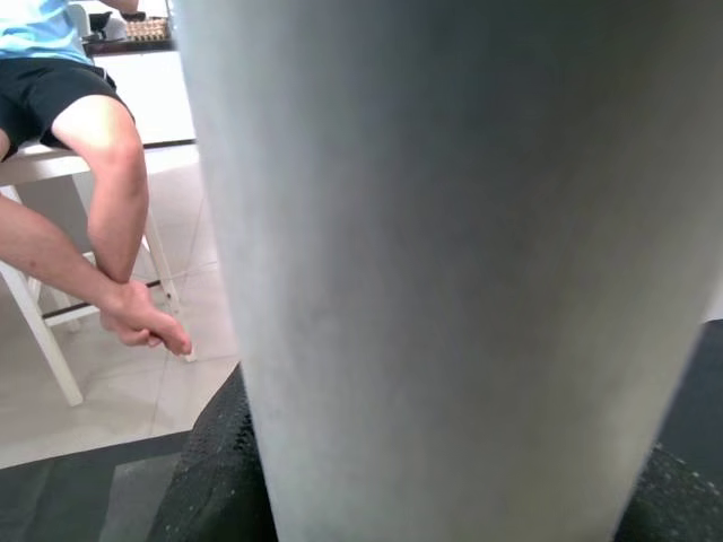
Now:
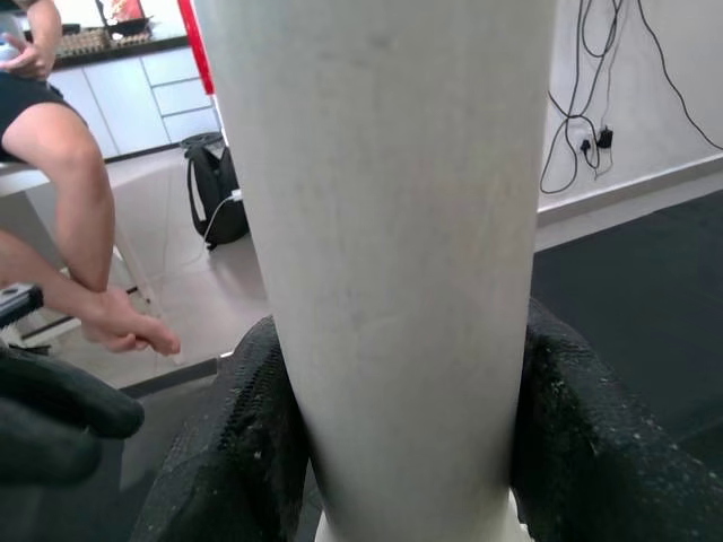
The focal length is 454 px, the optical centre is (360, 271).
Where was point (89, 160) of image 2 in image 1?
[130, 156]
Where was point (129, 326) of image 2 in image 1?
[144, 322]
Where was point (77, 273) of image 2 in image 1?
[103, 263]
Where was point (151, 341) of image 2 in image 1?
[164, 339]
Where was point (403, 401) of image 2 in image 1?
out of view
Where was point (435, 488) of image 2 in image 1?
out of view
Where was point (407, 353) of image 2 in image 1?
out of view
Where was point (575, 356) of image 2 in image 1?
on the gripper
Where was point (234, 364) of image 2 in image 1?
on the gripper
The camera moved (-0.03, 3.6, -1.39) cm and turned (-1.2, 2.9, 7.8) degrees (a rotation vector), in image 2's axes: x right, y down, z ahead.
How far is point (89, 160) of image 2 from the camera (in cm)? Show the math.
Match in image 1: (130, 156)
Lens distortion: small
Corrected for the turn = (130, 156) rotated by (1.2, -2.9, -7.8) degrees = (84, 177)
Parallax in y = 177 − 160 = 17 px
Pixels from centre = 177 − 271 = -94 px
Depth = (focal length × move down − pixels from centre × move ahead) / parallax = (454 × 3.6 − (-94) × (-1.39)) / 17 = (1634.4 − 130.66) / 17 = 1503.74 / 17 = 88.5 cm
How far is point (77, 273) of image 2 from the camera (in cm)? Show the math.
Match in image 1: (103, 263)
Lens distortion: small
Corrected for the turn = (103, 263) rotated by (1.2, -2.9, -7.8) degrees = (73, 291)
Parallax in y = 291 − 273 = 18 px
Pixels from centre = 291 − 271 = 20 px
Depth = (focal length × move down − pixels from centre × move ahead) / parallax = (454 × 3.6 − 20 × (-1.39)) / 18 = (1634.4 − (-27.8)) / 18 = 1662.2 / 18 = 92.3 cm
